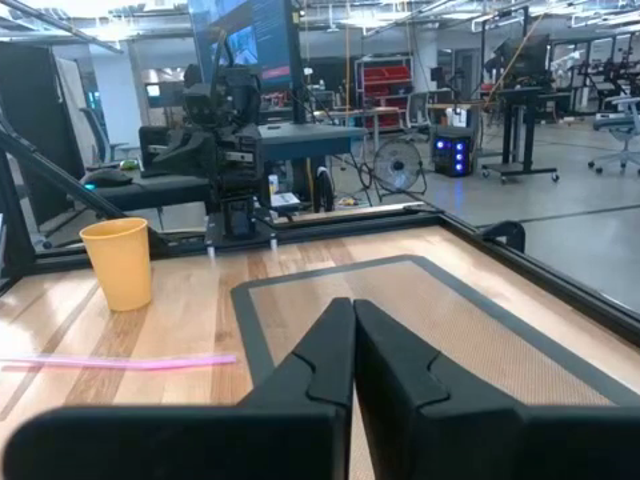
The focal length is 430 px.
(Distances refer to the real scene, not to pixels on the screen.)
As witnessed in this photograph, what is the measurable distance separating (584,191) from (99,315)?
4.740 metres

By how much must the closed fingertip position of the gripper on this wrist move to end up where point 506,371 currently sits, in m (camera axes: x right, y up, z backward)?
(0.159, -0.099, -0.280)

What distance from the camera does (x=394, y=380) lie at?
69 mm

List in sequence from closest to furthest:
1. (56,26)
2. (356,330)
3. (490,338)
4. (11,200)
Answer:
(356,330), (490,338), (11,200), (56,26)

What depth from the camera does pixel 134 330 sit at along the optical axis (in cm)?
50.6

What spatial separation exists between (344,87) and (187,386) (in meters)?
4.784

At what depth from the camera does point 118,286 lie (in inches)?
21.21

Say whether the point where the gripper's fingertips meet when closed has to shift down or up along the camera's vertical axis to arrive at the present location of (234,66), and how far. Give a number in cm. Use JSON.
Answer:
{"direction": "up", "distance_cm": 27.3}

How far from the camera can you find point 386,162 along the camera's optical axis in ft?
15.252

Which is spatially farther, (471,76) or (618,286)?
(471,76)

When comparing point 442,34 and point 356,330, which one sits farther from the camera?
point 442,34

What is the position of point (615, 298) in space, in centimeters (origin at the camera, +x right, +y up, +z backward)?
(154.9, -30.5, -227.3)

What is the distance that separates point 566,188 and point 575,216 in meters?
0.943

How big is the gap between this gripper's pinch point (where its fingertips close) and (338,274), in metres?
0.520

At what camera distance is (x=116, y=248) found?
1.707 ft

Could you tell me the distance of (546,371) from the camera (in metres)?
0.386

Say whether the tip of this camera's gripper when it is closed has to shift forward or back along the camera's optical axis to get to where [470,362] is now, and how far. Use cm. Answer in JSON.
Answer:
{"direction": "forward", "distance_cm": 29.7}

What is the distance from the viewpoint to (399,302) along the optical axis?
53.0 cm

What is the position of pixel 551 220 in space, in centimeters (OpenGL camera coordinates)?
(186.2, 15.5, -349.5)

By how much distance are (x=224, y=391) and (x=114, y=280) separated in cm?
24.3

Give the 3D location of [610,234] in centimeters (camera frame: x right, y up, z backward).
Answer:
(210.9, 4.3, -315.6)

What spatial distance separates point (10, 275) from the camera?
2.246 ft

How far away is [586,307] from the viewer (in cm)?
47.6

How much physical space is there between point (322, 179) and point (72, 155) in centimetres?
211.4

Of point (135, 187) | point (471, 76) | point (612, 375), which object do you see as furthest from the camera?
point (471, 76)

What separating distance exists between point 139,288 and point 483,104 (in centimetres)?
458.7

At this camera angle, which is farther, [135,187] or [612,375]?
[135,187]
